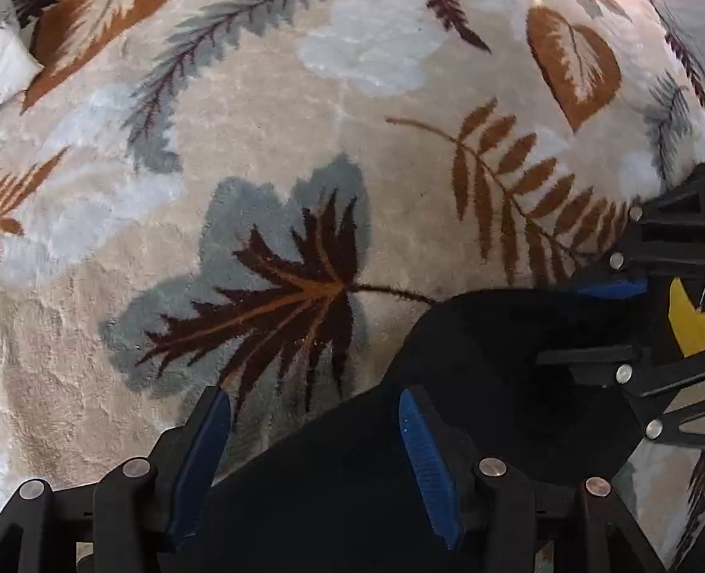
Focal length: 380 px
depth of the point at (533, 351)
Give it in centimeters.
The camera is 16.6 centimeters from the point at (533, 351).
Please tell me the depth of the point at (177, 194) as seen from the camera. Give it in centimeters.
I'd estimate 16.7 centimeters.
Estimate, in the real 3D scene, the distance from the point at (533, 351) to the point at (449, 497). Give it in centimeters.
Straight line: 11.7 centimeters.
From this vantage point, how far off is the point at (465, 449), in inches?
It's 3.3 inches away.
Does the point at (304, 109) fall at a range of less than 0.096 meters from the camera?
No
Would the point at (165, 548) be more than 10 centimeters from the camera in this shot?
No
